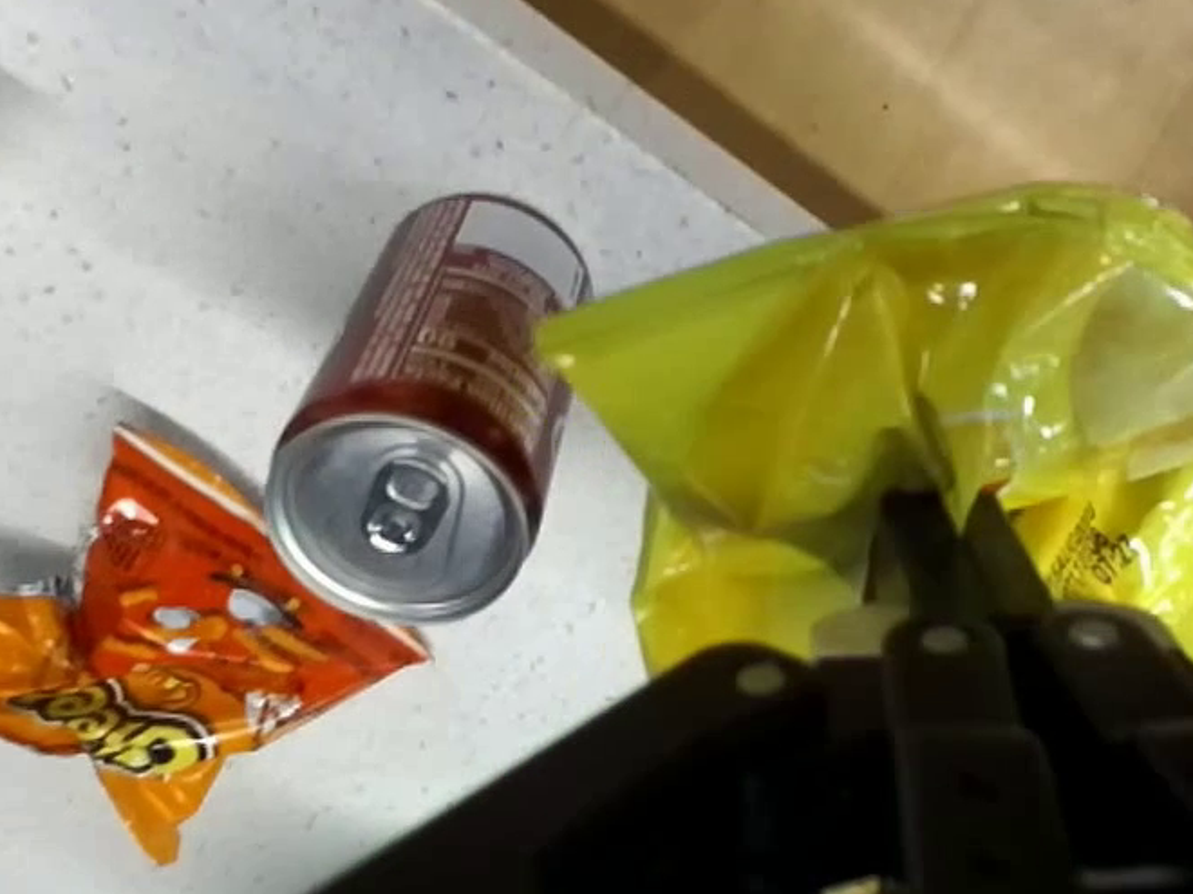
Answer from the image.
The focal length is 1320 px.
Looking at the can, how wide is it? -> 5.2cm.
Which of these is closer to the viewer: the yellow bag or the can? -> The yellow bag.
